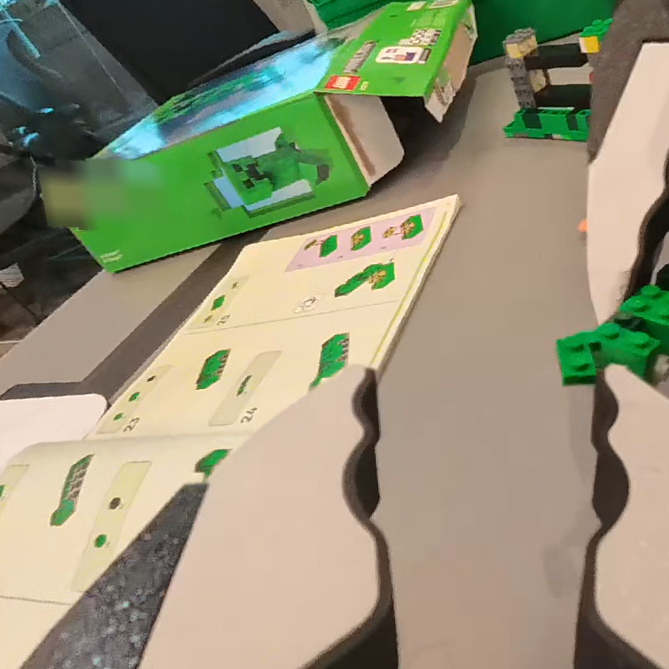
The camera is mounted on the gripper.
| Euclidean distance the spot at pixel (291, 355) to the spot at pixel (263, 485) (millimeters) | 240 |
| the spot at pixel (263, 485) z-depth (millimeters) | 95 |
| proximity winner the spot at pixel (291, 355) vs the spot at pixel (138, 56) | spot at pixel (291, 355) |
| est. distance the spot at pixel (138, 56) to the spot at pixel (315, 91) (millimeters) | 930 |
